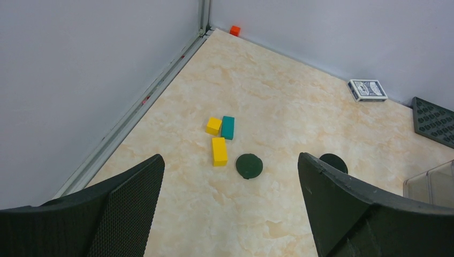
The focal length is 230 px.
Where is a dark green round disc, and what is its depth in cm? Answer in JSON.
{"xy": [249, 164], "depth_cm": 45.0}
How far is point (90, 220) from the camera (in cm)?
7.1
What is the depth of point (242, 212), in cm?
40.6
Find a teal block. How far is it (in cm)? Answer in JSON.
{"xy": [227, 128], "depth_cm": 48.0}
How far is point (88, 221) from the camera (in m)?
0.070
